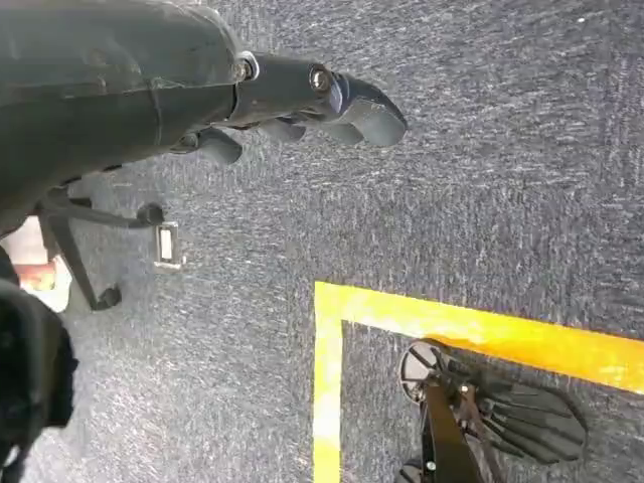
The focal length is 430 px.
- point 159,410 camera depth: 1.025 m
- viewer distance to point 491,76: 0.532 m
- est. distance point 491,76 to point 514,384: 0.380 m
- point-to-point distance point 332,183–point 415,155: 0.140 m
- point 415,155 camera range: 0.597 m
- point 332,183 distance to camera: 0.678 m
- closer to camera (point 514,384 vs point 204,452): Point 514,384
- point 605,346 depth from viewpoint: 0.497 m
